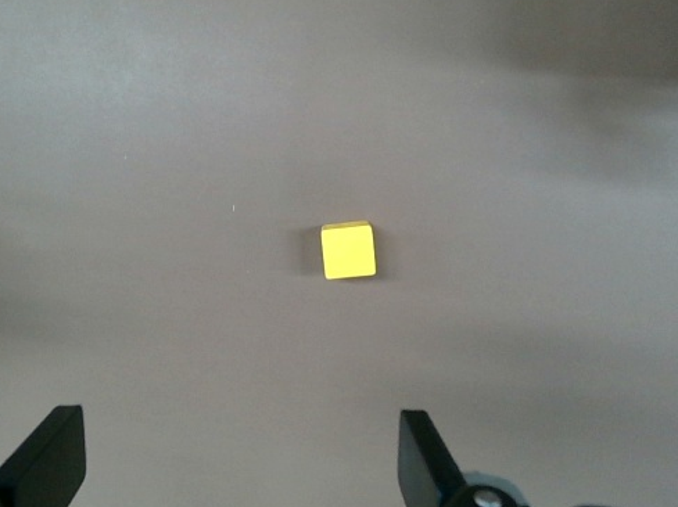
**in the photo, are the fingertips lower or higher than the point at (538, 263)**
The fingertips are lower in the photo.

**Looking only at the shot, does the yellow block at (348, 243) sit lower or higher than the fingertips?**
In the shot, the yellow block at (348, 243) appears higher than the fingertips.

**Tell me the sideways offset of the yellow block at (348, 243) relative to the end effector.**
It's 7.9 centimetres right.

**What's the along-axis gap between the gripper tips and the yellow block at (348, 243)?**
Around 36.2 centimetres forward.

